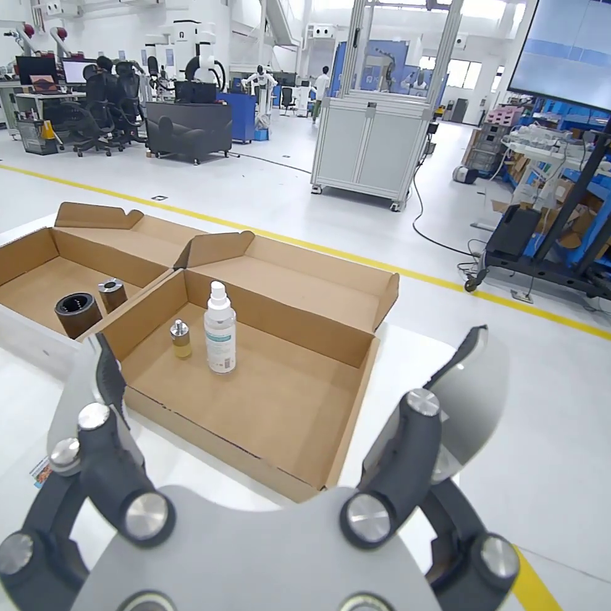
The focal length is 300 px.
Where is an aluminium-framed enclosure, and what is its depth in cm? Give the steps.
Position in the image: (373, 141)
Opposite edges: (340, 81), (434, 111)
Size in the image = √((434 - 340)² + (111 - 81)²) = 99 px
True size ≈ 73.5 cm
Depth = focal length · true size / size in the image = 300 · 73.5 / 99 = 222.7 cm
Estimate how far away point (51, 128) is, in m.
3.336
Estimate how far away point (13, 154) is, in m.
3.314
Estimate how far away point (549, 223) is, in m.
1.638
